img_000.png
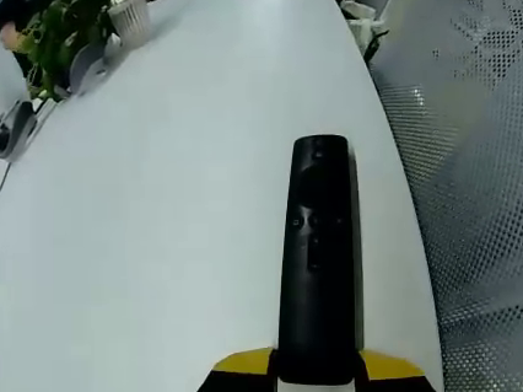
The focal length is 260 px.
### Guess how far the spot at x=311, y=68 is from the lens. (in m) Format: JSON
{"value_m": 0.249}

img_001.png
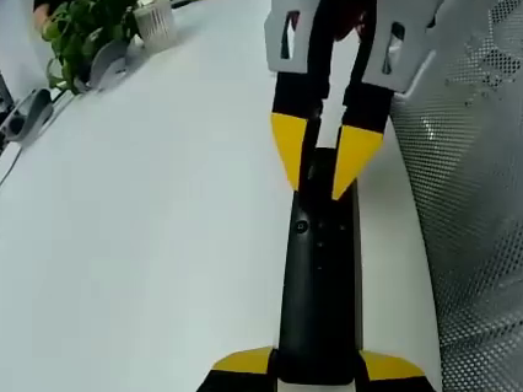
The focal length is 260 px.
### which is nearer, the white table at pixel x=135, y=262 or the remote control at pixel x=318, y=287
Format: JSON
{"value": "remote control"}

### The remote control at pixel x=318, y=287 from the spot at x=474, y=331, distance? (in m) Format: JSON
{"value_m": 0.088}

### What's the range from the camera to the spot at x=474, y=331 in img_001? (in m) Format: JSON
{"value_m": 0.084}

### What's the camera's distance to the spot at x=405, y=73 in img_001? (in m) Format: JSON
{"value_m": 0.095}

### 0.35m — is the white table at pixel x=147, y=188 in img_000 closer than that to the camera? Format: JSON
{"value": true}

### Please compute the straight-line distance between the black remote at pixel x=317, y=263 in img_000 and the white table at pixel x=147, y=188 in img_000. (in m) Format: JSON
{"value_m": 0.155}

